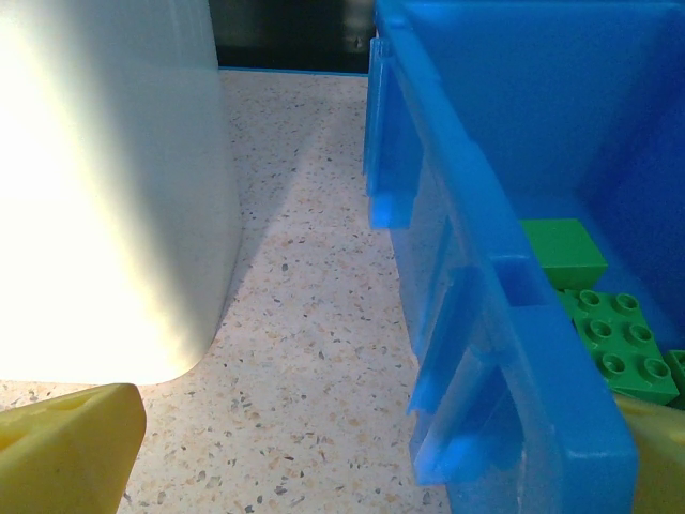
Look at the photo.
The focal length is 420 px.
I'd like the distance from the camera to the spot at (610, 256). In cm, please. 23.3 centimetres
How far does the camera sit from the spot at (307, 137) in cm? 32.1 centimetres
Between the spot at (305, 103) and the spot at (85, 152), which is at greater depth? the spot at (305, 103)
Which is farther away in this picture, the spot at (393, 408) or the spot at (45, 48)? the spot at (393, 408)
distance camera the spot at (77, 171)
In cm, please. 10.8 centimetres
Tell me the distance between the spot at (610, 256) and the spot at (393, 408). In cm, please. 15.7 centimetres
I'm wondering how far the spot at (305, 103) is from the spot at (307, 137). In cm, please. 5.7 centimetres
